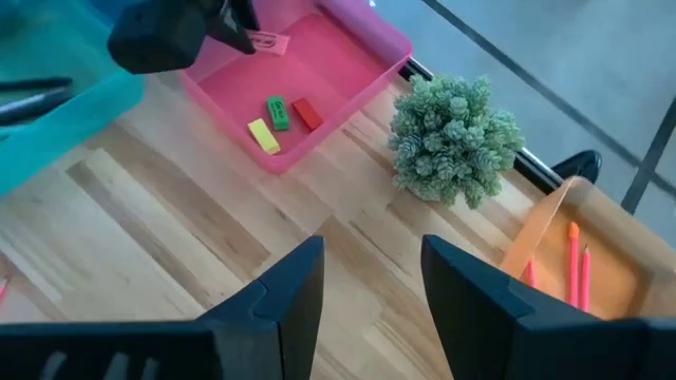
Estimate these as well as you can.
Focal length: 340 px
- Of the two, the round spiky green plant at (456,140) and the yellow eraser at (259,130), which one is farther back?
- The yellow eraser
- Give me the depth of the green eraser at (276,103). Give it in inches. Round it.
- 18in
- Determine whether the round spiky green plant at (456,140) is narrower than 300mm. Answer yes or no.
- Yes
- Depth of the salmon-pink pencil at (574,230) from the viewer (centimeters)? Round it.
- 47cm
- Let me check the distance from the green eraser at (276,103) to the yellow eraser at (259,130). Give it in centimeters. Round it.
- 5cm
